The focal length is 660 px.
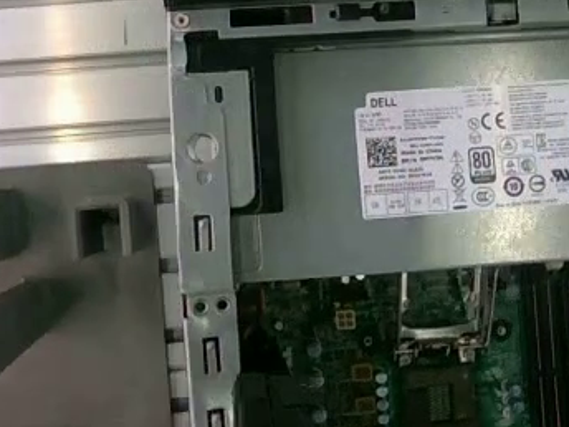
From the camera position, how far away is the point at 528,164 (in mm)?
230

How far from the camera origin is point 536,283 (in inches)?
14.74

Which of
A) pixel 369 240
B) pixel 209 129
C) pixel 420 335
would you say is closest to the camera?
pixel 209 129

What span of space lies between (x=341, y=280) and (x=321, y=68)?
171mm

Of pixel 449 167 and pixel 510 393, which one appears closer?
pixel 449 167

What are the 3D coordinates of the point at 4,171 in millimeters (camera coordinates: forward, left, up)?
(361, 160, 24)

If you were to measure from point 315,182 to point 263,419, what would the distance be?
0.318 ft

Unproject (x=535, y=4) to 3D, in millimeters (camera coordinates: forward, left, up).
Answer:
(217, -82, 69)

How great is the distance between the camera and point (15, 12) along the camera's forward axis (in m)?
0.359

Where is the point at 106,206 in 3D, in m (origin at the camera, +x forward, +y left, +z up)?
(0.327, 0.090, 0.004)

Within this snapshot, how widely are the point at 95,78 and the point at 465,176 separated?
8.99 inches

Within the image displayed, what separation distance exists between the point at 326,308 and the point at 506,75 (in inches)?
7.06

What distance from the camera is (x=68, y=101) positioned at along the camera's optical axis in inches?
14.36

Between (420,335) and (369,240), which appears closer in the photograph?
(369,240)

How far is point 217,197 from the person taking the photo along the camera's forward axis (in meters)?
0.206

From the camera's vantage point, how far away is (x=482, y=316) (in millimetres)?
366

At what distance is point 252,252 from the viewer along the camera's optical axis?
22.0 centimetres

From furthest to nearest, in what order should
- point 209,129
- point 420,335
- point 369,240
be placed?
point 420,335, point 369,240, point 209,129

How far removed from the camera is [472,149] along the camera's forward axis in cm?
22.7

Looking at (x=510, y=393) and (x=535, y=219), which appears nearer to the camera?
(x=535, y=219)

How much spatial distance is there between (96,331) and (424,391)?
0.601ft

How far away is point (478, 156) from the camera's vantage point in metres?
0.227

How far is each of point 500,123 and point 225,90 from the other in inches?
3.73
